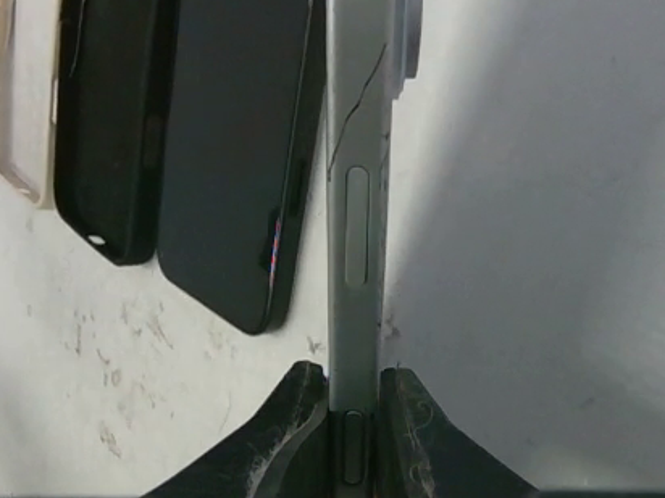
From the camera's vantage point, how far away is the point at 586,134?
145 mm

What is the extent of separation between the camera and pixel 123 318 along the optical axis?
0.30 meters

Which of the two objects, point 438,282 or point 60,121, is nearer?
point 438,282

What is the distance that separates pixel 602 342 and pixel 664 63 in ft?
0.19

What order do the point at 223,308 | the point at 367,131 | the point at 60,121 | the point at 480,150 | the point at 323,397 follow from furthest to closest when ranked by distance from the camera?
the point at 60,121
the point at 223,308
the point at 480,150
the point at 323,397
the point at 367,131

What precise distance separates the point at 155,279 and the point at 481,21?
16.9 centimetres

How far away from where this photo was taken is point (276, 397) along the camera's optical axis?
0.12 meters

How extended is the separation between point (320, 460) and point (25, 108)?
31.0 cm

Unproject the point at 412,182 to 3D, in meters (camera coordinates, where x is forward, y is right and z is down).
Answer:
(0.180, 0.021, -0.017)

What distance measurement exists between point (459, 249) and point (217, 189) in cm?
9.3

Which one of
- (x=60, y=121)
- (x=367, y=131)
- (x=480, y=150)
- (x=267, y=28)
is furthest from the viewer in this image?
(x=60, y=121)

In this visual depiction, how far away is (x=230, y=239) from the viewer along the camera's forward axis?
22.8 cm

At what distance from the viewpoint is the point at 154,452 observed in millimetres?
291

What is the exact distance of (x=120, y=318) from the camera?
0.30 m

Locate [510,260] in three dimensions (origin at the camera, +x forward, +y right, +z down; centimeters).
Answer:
(16.0, 4.1, 0.3)

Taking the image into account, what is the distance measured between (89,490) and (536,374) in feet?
0.87

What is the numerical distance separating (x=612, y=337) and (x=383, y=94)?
8.5 cm

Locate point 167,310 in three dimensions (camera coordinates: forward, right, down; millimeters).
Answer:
(273, -64, 24)

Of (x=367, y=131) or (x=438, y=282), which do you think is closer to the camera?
(x=367, y=131)

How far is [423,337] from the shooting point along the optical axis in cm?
18.0

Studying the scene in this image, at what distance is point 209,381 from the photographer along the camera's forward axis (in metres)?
0.26

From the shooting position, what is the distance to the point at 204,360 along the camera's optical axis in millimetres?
257

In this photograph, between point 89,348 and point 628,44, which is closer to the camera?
point 628,44
